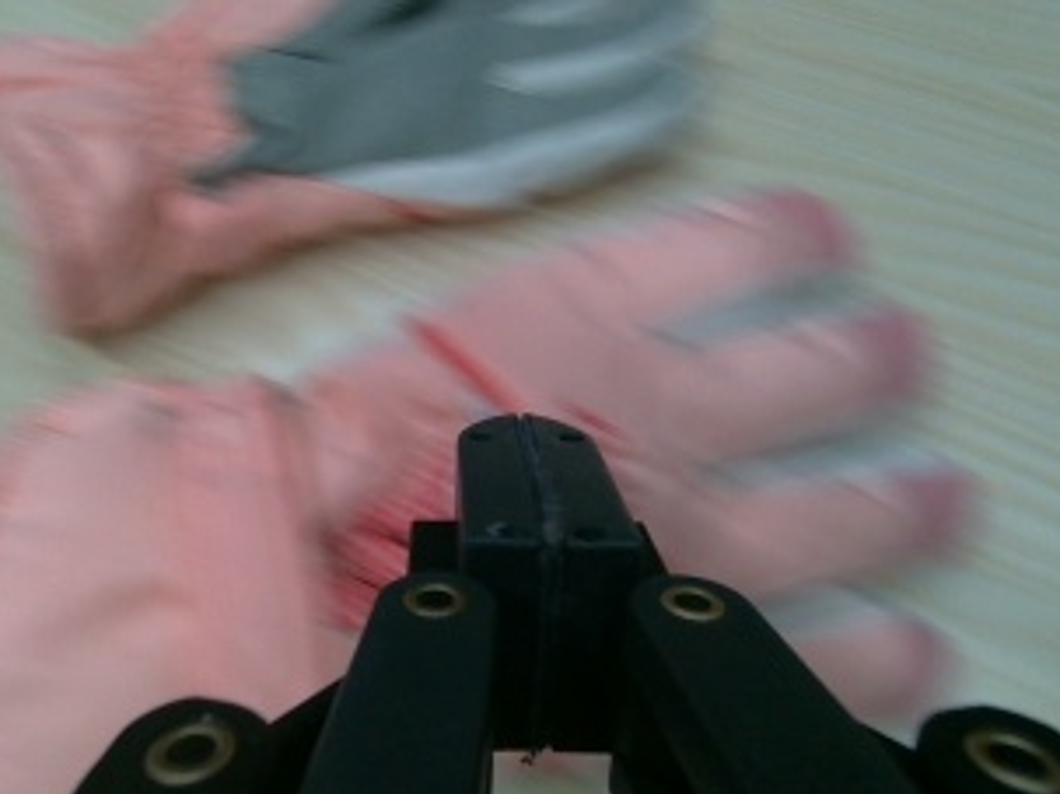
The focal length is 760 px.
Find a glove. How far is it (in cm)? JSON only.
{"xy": [334, 148], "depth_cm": 22.9}
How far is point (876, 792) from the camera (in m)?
0.048
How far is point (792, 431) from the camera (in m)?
0.176
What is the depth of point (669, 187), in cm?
22.3
